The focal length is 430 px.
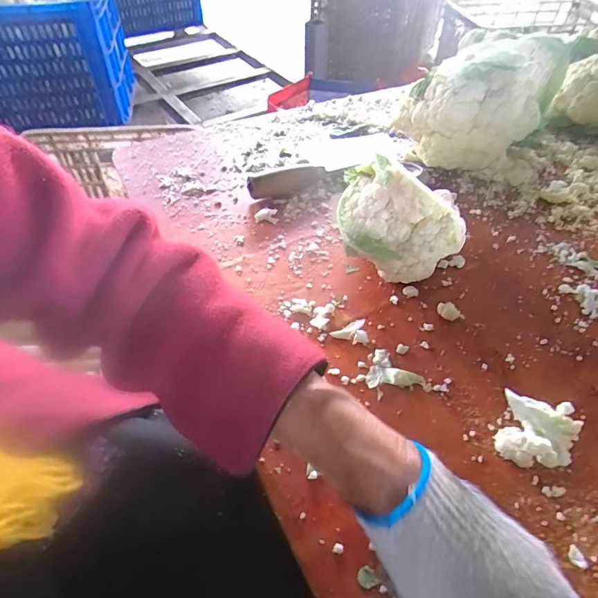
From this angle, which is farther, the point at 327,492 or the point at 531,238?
the point at 531,238

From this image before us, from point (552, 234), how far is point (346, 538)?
38.9 cm

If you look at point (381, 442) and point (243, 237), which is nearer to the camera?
point (381, 442)

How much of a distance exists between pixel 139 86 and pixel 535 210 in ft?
4.275

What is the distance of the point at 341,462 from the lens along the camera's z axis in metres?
0.217

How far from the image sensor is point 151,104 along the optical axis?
49.79 inches

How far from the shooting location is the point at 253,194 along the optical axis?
1.669 feet

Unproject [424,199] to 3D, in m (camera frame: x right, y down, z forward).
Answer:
(0.094, -0.074, 0.323)

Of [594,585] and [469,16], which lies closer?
[594,585]

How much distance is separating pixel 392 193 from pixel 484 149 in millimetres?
220

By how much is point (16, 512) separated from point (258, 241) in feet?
1.135

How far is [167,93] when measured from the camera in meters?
1.243

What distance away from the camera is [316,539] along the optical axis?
274mm

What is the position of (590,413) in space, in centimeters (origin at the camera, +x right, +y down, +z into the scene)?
(22.2, 8.7, 33.1)

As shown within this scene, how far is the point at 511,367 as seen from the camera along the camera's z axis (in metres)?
0.361

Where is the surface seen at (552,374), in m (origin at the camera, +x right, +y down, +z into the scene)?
(0.208, 0.062, 0.357)

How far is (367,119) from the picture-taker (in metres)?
0.666

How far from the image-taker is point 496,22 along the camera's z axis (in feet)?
4.833

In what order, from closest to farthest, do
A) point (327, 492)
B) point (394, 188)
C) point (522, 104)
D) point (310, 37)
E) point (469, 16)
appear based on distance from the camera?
1. point (327, 492)
2. point (394, 188)
3. point (522, 104)
4. point (310, 37)
5. point (469, 16)

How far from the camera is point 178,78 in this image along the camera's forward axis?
1662 mm

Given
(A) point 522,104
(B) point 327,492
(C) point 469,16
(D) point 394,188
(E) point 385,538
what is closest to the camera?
(E) point 385,538

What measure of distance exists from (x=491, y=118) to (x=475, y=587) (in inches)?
17.55

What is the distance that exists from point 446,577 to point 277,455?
0.145 metres
